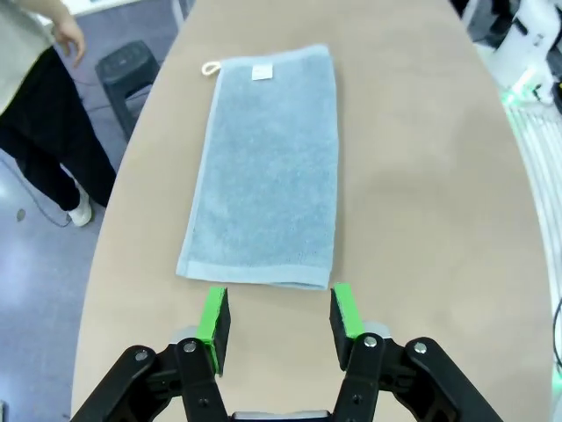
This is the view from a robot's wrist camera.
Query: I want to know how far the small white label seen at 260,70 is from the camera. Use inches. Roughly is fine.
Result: The depth is 18 inches.
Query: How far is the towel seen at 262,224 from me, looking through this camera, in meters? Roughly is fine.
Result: Roughly 0.36 meters from the viewpoint.
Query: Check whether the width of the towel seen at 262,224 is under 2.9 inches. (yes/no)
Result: no
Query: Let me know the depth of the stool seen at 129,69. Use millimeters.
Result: 1171 millimeters or so.
